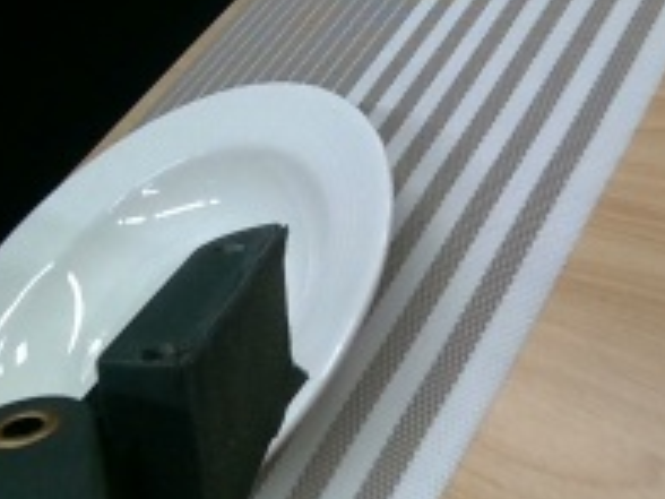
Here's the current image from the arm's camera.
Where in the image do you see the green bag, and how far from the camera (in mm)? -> not visible
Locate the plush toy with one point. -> no plush toy in this image
Find a plate. Give the pixel, then the depth in mm. -> 154,246, 339 millimeters
